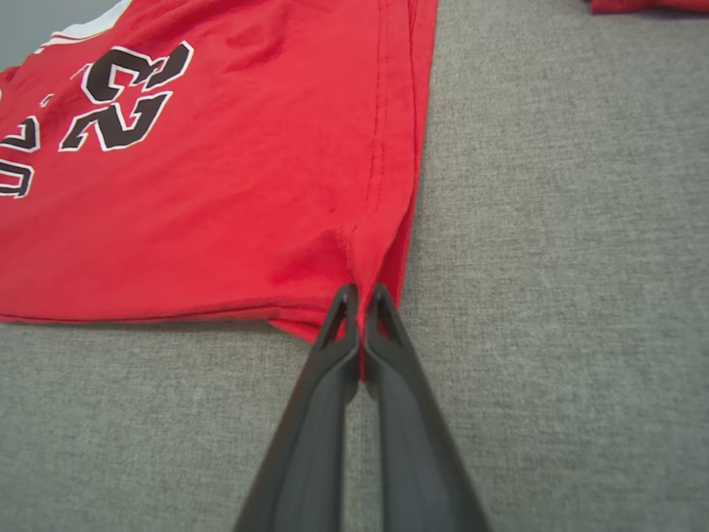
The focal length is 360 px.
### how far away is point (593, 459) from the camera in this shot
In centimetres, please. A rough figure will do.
9 cm

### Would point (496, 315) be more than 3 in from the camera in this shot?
Yes

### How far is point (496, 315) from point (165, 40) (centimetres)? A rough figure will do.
27 cm

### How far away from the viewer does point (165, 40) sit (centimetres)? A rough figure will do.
24 cm

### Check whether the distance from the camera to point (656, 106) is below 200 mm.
Yes

